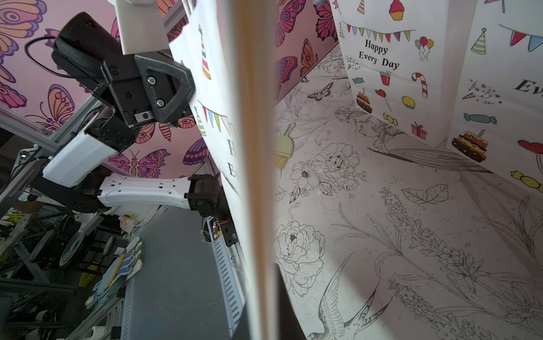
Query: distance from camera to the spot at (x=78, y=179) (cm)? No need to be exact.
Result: 38
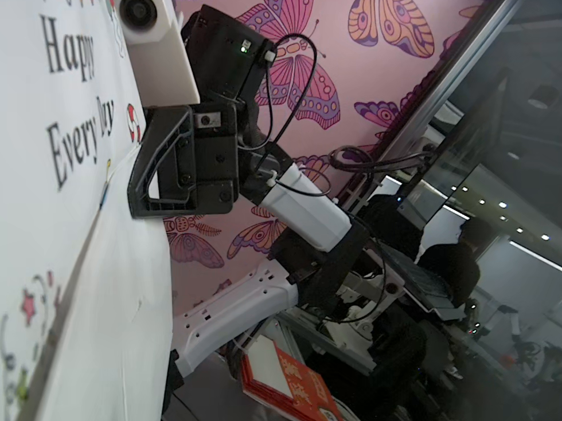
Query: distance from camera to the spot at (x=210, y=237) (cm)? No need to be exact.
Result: 79
